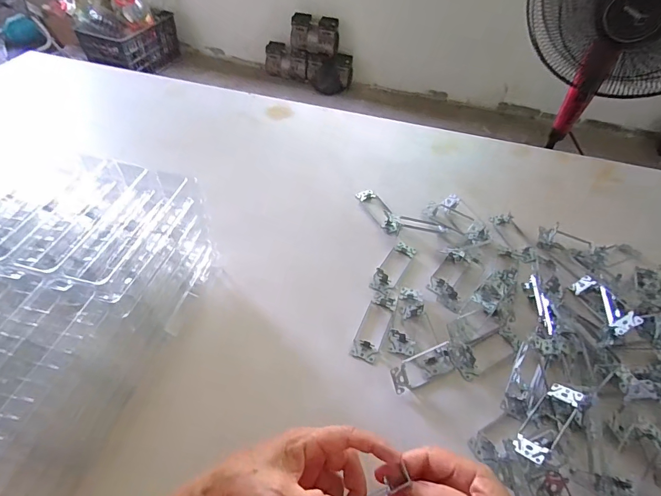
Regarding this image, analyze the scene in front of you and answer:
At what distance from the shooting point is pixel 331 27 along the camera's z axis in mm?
2189

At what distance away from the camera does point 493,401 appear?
0.474 metres

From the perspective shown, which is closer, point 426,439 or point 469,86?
point 426,439

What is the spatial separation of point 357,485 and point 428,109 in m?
2.321

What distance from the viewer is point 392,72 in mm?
2669

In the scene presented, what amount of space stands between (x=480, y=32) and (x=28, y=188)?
2.444 metres

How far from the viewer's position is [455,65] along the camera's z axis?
2458mm

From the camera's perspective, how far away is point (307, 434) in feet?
1.136

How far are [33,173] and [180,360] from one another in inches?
17.27

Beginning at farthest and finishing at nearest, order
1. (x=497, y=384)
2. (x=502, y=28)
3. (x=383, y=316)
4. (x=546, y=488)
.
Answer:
(x=502, y=28) > (x=383, y=316) > (x=497, y=384) > (x=546, y=488)

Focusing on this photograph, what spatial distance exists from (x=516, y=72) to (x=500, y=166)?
182.6 centimetres

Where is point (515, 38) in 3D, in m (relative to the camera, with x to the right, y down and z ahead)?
(1.042, -1.175, 2.148)

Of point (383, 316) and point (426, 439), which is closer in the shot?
point (426, 439)

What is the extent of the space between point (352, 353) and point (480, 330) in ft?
0.608

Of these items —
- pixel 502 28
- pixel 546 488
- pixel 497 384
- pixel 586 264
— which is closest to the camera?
pixel 546 488

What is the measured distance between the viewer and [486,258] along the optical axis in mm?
606

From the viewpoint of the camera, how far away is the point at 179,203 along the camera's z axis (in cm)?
47.7

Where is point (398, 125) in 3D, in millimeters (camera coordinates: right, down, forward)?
(155, -279, 882)

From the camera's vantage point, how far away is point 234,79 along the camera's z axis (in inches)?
104.52

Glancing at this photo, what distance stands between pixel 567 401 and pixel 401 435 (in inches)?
7.87

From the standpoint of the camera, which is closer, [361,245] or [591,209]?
[361,245]

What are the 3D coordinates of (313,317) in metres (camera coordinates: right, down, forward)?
(-0.024, 0.098, 0.547)

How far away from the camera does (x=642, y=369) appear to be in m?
0.508
